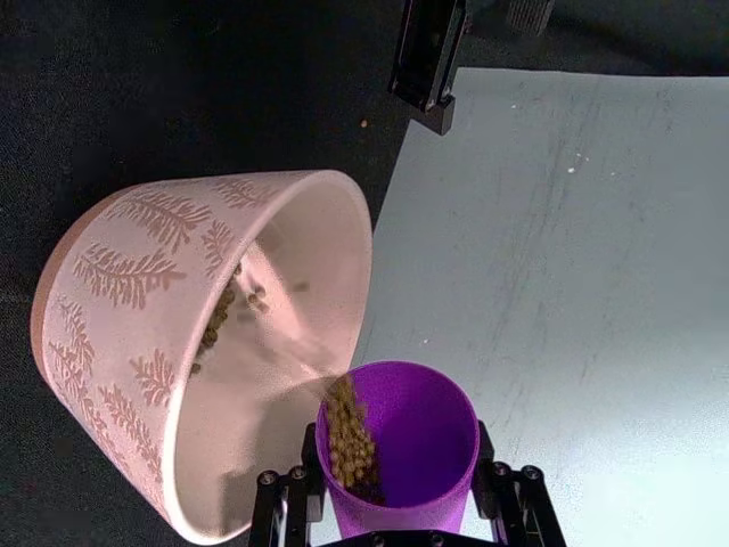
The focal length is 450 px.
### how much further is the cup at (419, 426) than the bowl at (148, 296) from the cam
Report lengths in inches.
1.9 inches

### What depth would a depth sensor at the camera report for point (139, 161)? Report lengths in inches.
6.8 inches

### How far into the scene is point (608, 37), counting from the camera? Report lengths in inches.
24.6 inches

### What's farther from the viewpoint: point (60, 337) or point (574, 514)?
Point (574, 514)

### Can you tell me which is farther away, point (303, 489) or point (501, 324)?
Point (501, 324)

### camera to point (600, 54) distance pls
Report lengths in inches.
24.8 inches

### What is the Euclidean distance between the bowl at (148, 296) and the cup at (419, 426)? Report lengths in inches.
4.0 inches

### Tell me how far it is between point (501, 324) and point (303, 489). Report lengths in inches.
24.1 inches

